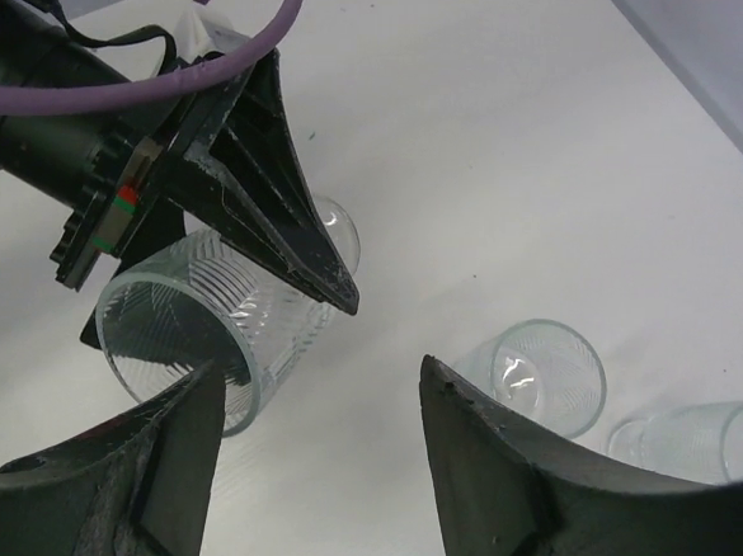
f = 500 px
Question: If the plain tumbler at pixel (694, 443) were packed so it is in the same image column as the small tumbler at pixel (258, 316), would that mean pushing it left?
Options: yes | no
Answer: yes

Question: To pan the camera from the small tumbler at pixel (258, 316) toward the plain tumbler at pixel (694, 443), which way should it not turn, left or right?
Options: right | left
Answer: left

